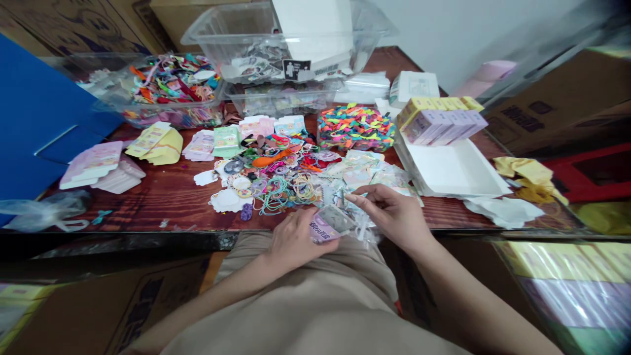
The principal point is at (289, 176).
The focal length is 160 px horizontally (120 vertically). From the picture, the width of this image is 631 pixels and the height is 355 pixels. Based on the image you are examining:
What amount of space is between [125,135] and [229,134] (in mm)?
373

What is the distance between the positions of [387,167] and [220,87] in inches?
21.20

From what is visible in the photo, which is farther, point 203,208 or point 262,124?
point 262,124

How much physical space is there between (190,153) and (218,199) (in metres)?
0.21

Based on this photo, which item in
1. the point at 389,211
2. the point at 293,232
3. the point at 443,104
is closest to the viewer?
the point at 389,211

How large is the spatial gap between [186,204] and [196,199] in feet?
0.08

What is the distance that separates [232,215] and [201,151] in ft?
0.87

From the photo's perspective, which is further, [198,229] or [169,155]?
[169,155]

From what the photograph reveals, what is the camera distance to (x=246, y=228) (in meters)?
0.34

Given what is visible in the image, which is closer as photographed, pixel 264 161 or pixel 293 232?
pixel 293 232

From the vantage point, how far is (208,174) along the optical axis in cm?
41.2

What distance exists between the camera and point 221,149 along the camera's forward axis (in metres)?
0.44

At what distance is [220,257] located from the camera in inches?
19.68

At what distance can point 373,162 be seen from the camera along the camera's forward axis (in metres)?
0.39

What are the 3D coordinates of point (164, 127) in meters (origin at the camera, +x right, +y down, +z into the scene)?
(-0.335, -0.174, 0.417)

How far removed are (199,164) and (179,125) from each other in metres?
0.20

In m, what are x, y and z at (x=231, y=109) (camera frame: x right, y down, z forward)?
(-0.199, -0.303, 0.532)

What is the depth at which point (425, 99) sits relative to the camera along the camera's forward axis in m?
0.38

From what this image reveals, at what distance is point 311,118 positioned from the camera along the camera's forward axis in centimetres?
52.0

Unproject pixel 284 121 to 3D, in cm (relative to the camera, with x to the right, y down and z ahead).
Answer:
(-1.5, -22.0, 47.3)

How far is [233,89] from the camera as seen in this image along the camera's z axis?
1.516 feet

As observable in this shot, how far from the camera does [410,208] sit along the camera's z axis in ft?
0.62

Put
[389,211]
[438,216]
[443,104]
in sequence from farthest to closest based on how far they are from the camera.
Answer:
[443,104]
[438,216]
[389,211]
